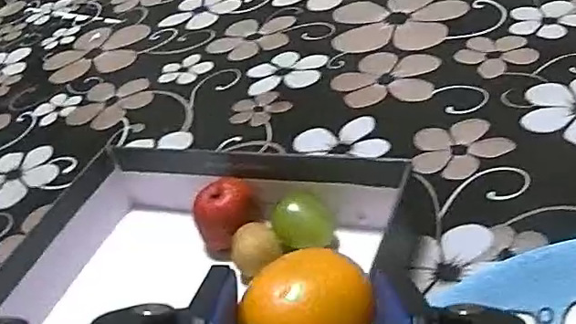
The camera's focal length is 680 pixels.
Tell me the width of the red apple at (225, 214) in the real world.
Approx. 3.3 cm
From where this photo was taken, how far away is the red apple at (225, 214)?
Approx. 31.9 cm
